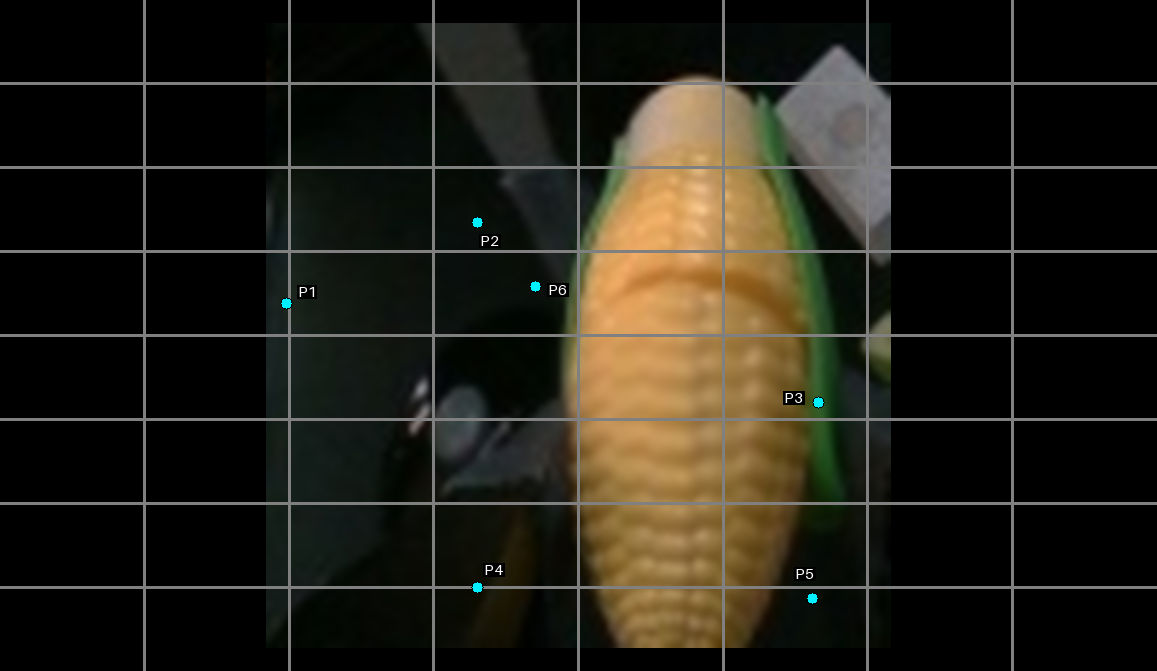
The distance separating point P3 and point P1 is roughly 50.7 centimetres.
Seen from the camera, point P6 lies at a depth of 46.8 centimetres.
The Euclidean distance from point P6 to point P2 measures 6.7 centimetres.
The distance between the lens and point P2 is 51.8 centimetres.
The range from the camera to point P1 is 58.8 centimetres.
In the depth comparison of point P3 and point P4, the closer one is point P4.
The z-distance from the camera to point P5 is 32.1 centimetres.
